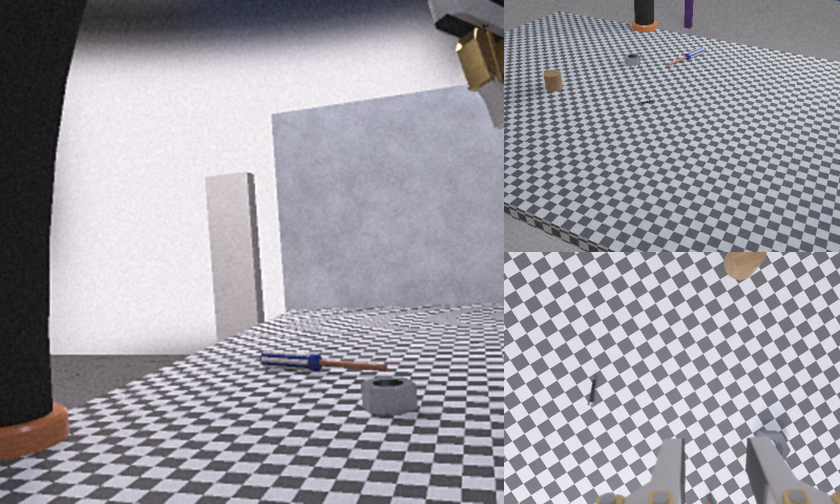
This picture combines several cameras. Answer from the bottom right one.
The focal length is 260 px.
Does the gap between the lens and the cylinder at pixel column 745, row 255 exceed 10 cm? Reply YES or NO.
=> YES
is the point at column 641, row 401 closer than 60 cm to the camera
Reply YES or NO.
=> YES
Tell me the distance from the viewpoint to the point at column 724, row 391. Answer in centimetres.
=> approx. 32.7 cm
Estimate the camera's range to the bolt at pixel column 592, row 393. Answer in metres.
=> approx. 0.322 m
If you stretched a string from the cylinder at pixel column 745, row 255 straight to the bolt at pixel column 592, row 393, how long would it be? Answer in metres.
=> approx. 0.243 m
